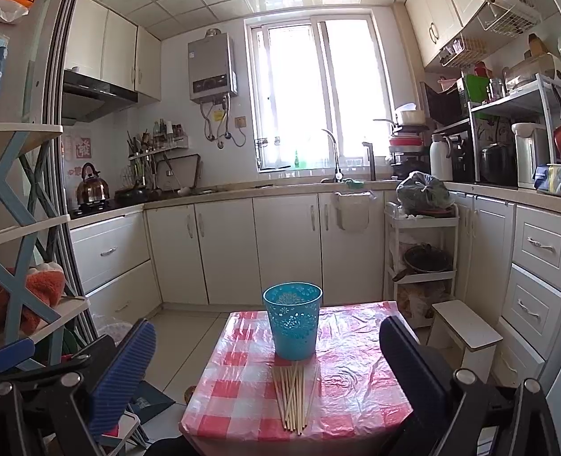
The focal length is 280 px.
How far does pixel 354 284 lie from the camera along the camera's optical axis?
5.117 feet

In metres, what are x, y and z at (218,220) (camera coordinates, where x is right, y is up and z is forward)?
(-0.370, 0.048, 1.610)

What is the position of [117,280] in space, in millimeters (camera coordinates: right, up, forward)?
(-927, -292, 1349)

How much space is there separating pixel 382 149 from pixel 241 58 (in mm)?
1346

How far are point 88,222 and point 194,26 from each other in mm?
1900

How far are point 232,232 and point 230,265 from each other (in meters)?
0.21

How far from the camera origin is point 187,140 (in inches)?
81.67

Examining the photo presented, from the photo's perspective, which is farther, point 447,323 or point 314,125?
point 314,125

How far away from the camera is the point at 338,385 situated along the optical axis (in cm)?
49.3

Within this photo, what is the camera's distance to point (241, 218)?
1589 millimetres

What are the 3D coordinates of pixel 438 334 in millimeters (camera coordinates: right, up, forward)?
(743, -479, 1053)

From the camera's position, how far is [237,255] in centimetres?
163.4

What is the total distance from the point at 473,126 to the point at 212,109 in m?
1.85

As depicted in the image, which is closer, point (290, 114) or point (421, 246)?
point (421, 246)

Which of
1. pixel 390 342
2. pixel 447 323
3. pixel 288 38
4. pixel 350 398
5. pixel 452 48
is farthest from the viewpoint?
pixel 288 38

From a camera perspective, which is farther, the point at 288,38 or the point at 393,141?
the point at 288,38

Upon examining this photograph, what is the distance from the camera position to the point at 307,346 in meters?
0.60

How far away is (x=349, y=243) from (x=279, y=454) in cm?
126.0

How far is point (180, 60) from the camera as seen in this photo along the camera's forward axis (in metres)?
1.97

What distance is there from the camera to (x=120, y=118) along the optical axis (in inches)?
77.52

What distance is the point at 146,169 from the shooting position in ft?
6.60

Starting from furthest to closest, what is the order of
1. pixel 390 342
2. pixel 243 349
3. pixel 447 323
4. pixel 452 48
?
1. pixel 452 48
2. pixel 447 323
3. pixel 243 349
4. pixel 390 342

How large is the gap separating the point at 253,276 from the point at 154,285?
2.351 feet
